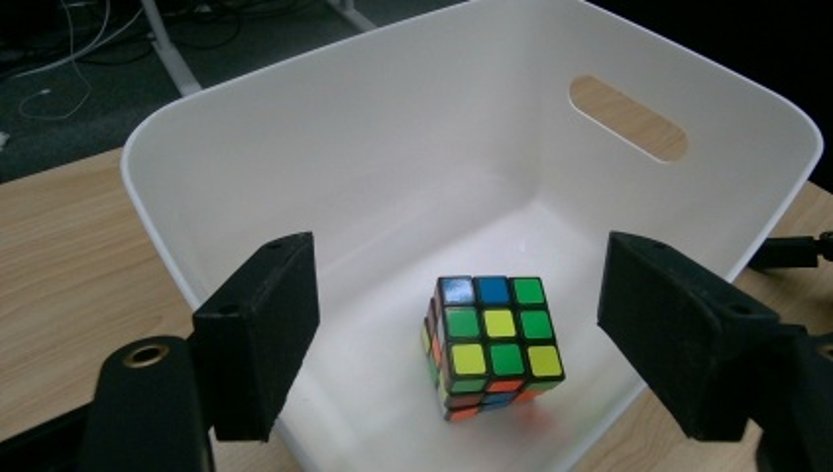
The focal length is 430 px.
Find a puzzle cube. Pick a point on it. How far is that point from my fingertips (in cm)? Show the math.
Where the fingertips would meet: pixel (453, 264), depth: about 11.4 cm
Puzzle cube: pixel (490, 347), depth: about 20.6 cm
Forward = object depth - fingertip depth = 20.6 - 11.4 = 9.2 cm
Right of the fingertips: about 2.6 cm
Down from the fingertips: about 4.6 cm
Distance = sqrt(forward^2 + right^2 + down^2) = sqrt(9.2^2 + 2.6^2 + 4.6^2) = 10.6 cm
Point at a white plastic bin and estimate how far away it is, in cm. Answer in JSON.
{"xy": [409, 142], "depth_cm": 27.9}
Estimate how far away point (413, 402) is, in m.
0.246
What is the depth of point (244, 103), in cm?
18.6
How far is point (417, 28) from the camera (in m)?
0.227
